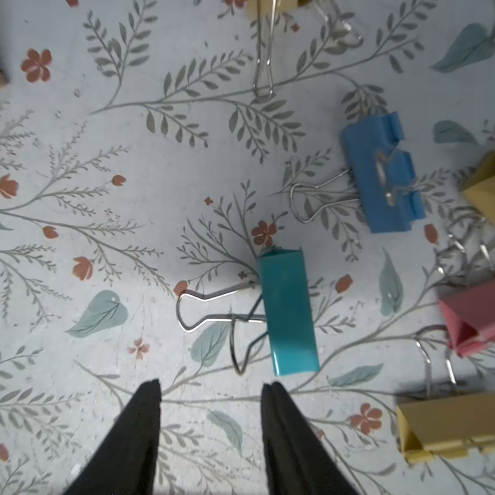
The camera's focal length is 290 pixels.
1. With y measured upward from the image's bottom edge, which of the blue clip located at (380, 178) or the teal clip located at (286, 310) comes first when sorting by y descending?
the blue clip
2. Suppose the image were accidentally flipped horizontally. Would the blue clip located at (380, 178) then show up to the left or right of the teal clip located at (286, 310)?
left
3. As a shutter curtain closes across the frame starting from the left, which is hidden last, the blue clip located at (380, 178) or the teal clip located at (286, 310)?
the blue clip
